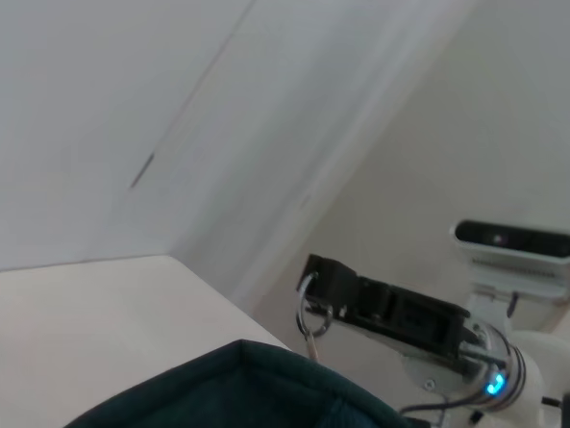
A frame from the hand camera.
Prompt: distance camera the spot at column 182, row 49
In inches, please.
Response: 20.8 inches.

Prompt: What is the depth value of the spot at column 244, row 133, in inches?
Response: 30.4 inches.

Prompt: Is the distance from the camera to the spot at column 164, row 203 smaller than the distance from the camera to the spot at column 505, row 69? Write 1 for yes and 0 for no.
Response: 1

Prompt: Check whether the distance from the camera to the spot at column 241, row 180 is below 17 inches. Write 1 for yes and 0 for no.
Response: 0

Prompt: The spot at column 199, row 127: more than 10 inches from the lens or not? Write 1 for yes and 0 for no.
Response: 1

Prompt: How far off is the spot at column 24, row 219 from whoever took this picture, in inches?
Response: 19.7 inches.

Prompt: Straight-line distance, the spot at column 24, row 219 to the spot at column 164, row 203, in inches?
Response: 8.7 inches.

